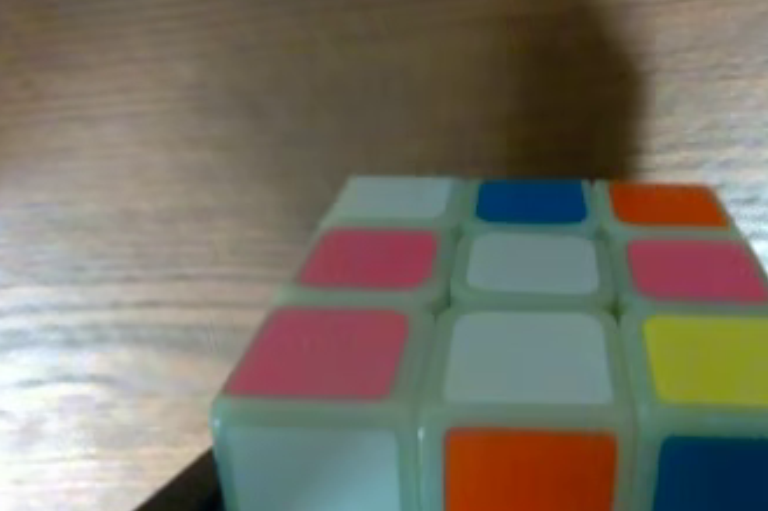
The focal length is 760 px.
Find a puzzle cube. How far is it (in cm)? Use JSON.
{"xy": [524, 395], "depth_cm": 6.9}
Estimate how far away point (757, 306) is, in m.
0.082
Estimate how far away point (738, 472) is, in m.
0.067
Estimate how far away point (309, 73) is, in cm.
13.6
